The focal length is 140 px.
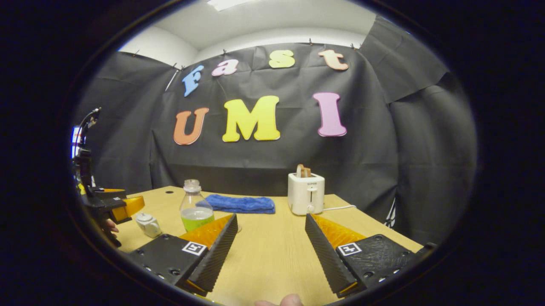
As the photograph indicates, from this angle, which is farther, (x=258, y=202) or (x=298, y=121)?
(x=298, y=121)

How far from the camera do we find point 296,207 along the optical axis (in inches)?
18.79

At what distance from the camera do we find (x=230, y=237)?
0.346ft

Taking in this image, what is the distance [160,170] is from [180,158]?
313 millimetres

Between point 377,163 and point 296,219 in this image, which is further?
point 377,163

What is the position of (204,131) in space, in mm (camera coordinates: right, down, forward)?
(-472, -197, 827)

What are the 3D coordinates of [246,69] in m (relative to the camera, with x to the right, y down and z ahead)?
(-0.217, -0.772, 0.849)

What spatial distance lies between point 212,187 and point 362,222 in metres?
0.823

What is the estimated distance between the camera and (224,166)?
2.523ft

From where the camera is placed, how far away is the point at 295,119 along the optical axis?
73.2cm

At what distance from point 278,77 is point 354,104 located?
1.786ft

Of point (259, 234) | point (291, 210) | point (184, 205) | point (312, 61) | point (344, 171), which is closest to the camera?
point (184, 205)

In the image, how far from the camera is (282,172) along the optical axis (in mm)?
722

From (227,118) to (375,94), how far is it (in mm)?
997

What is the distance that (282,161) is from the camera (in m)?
0.723

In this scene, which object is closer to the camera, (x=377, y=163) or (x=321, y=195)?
(x=321, y=195)

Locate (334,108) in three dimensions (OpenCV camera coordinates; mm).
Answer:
(335, -306, 660)

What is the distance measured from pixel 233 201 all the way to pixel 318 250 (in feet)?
1.810

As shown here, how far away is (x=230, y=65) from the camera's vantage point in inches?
34.99

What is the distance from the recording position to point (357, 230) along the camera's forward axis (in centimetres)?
29.2

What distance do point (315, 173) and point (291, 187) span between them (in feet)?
0.696

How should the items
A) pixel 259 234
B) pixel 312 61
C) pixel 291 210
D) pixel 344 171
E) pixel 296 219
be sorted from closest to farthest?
pixel 259 234, pixel 296 219, pixel 291 210, pixel 344 171, pixel 312 61

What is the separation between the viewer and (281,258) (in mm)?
225
